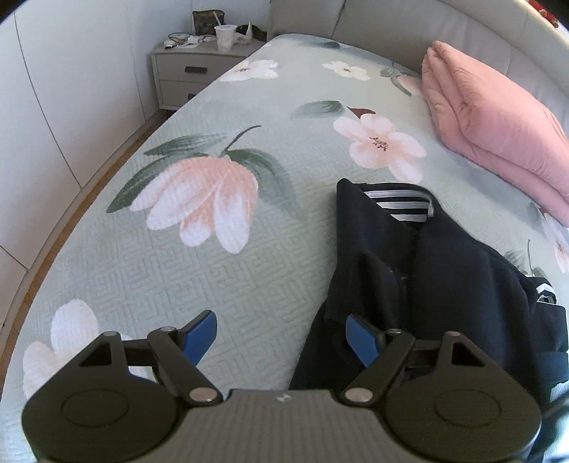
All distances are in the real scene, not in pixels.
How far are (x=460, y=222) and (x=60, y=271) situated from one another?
0.638 meters

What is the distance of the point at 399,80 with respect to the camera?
708 mm

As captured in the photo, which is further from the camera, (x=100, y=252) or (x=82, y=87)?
(x=82, y=87)

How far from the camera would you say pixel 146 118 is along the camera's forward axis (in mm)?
1116

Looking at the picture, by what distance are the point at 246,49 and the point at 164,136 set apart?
0.786m

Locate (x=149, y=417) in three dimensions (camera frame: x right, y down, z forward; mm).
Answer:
(-31, 38, 48)

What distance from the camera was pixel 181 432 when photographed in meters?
0.046

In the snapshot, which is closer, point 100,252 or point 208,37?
point 100,252

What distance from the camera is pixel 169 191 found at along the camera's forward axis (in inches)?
13.48

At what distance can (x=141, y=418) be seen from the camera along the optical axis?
0.156ft

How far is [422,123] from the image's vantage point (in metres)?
0.577

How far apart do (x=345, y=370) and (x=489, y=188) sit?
57.1 centimetres

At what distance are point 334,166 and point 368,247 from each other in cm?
16.5

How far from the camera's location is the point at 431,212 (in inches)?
13.52

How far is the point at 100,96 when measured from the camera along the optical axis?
0.764m

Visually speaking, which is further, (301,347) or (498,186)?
(498,186)

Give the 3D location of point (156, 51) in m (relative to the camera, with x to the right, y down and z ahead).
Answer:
(-0.565, -0.885, 0.845)
